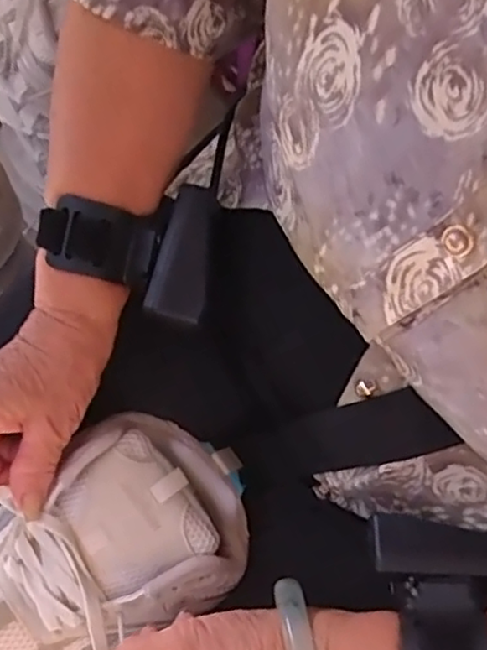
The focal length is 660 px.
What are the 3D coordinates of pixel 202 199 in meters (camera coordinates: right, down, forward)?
(-0.023, -0.063, 0.348)

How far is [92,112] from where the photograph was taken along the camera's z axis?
32.0 centimetres

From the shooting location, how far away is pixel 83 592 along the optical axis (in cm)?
33.1

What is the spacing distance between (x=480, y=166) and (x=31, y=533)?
0.917ft

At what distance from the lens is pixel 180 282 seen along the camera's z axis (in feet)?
1.11

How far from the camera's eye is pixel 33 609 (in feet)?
1.09

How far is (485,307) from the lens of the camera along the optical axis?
21.7cm

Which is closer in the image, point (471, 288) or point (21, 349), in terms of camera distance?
point (471, 288)

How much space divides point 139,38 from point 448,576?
0.919 ft

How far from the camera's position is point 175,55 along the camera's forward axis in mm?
321

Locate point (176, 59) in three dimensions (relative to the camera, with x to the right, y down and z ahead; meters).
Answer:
(-0.033, -0.122, 0.322)

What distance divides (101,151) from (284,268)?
105 millimetres

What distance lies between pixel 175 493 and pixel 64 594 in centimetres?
8.1

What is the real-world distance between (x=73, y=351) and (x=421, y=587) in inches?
7.97

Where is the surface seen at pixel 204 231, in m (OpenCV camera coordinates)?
(-0.021, -0.046, 0.345)

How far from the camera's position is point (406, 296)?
233mm

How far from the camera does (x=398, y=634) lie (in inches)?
10.84

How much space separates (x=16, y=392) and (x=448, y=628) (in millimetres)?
227

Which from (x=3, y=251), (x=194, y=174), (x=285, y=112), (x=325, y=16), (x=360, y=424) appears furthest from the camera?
(x=3, y=251)

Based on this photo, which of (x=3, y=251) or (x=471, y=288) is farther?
(x=3, y=251)

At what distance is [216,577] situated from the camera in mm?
348

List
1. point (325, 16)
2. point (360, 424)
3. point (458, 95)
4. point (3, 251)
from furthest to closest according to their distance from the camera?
1. point (3, 251)
2. point (360, 424)
3. point (325, 16)
4. point (458, 95)

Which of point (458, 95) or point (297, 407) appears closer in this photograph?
point (458, 95)
